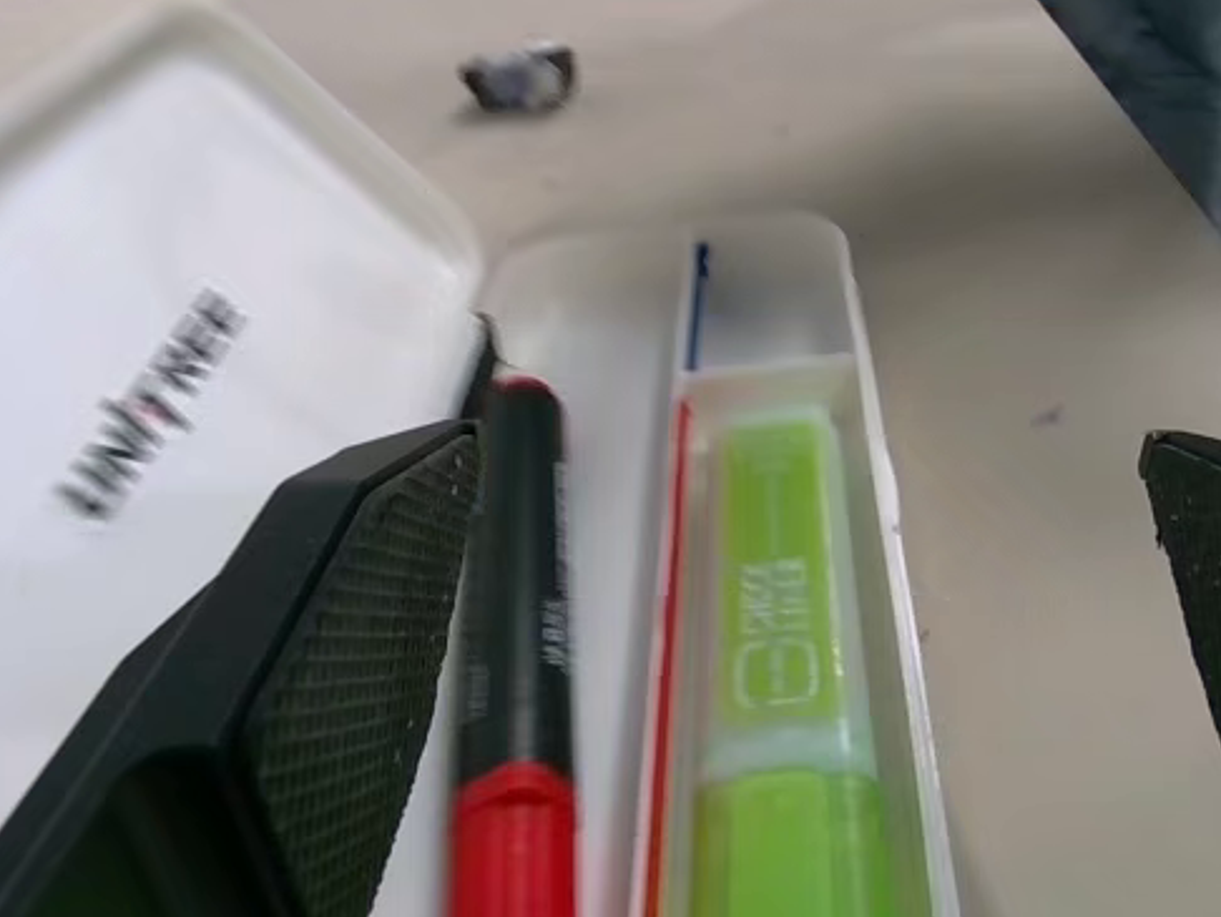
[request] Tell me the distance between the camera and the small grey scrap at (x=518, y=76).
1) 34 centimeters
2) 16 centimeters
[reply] 1
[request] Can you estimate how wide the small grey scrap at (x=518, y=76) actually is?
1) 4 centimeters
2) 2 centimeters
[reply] 2
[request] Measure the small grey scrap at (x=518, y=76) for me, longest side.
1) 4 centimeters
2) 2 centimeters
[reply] 1
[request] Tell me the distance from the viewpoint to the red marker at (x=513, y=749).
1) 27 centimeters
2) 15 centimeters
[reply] 2
